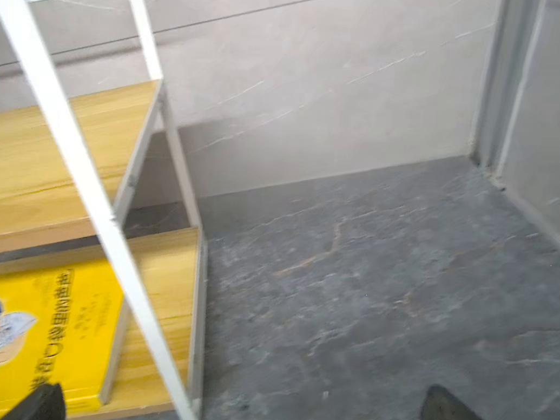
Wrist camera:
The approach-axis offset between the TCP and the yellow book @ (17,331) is 7.6 inches.
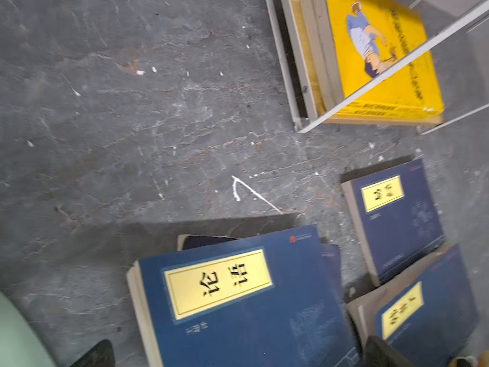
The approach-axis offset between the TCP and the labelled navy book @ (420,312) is 6.8 inches.
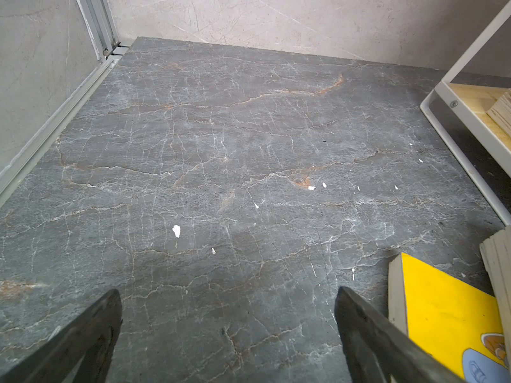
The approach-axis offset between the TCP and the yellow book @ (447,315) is 0.8 inches.
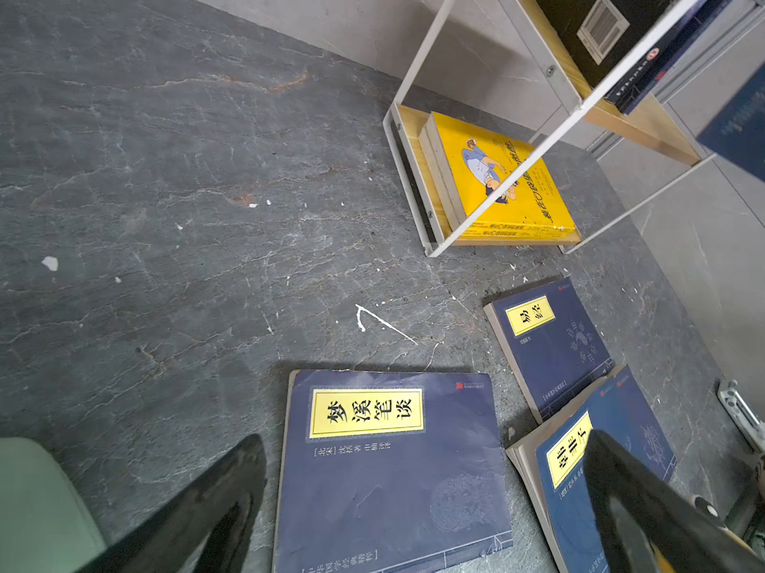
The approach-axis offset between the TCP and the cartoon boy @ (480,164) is 13.8 inches.
